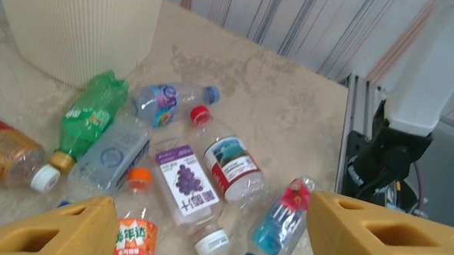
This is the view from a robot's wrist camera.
> In pixel coordinates with the origin at the top-left and y increasing downward, which has the smaller y value: the grape-label bottle seen at (x=188, y=185) or the blue-capped bottle seen at (x=278, y=229)?
A. the grape-label bottle
B. the blue-capped bottle
A
> Which direction, right or left as seen by the camera, moves the blue-capped bottle seen at (x=278, y=229) horizontally farther from the orange-label bottle seen at (x=134, y=237)?
A. right
B. left
A
> To crop the orange-label bottle seen at (x=134, y=237) out of this picture while leaving the blue-capped bottle seen at (x=278, y=229) in, which edge, right or left, should the crop come from?
A. right
B. left
B
> If the image is covered over from the top downward, is the grape-label bottle seen at (x=188, y=185) hidden before the blue-capped bottle seen at (x=278, y=229)?
A. no
B. yes
B
